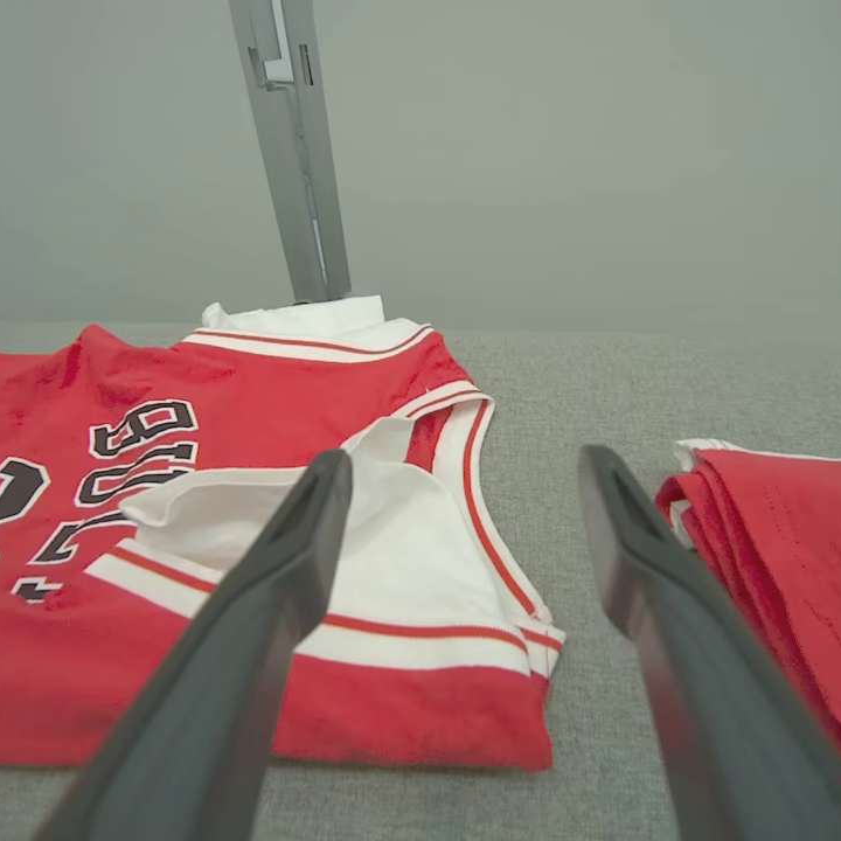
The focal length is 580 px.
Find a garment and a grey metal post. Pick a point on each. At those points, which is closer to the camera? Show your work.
Garment: pixel (47, 525), depth ≈ 24.1 cm
Grey metal post: pixel (293, 152), depth ≈ 56.3 cm
Compare the depths: 24.1 < 56.3
Answer: garment
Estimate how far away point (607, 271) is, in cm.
60.2
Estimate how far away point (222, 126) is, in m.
0.55
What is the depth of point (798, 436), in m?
0.29
